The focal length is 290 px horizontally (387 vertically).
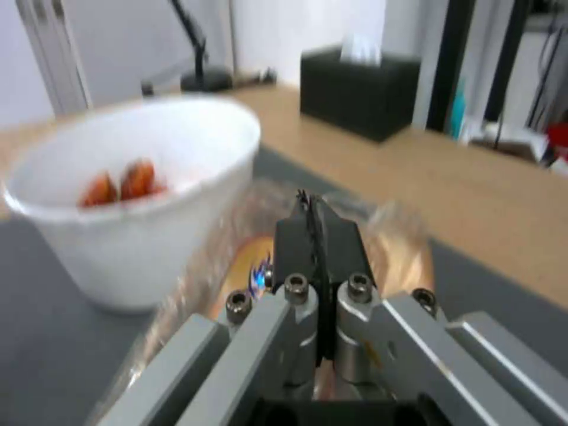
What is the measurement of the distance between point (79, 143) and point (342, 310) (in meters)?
0.364

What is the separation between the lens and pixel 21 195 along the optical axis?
0.253 metres

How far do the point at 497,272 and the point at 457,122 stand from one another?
59.0 centimetres

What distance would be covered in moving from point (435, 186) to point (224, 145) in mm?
302

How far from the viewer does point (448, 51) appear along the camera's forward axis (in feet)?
2.143

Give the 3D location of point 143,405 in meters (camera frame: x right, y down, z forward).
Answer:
(-0.028, 0.029, 0.057)

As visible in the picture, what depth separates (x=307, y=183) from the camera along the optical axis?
430 millimetres

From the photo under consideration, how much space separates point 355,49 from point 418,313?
1.875 feet

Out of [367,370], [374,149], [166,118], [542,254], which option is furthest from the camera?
[374,149]

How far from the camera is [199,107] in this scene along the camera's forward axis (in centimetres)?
38.0

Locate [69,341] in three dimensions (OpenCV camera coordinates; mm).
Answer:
(-190, 87, 252)

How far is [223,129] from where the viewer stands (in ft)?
1.194

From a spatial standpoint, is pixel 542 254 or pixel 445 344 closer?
pixel 445 344

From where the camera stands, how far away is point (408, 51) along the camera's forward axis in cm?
69.8

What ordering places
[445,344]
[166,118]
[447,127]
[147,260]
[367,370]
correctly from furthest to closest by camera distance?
[447,127]
[166,118]
[147,260]
[367,370]
[445,344]

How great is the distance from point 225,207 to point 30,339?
195 millimetres

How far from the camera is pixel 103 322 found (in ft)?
0.868

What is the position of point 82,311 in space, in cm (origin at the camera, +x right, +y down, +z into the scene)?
(-19.4, 7.3, 27.4)

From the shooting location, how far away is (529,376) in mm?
61

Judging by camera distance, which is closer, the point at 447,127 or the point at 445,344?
the point at 445,344

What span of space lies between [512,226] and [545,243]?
1.30 inches

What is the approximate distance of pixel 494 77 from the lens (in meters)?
1.048

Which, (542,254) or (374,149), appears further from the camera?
(374,149)
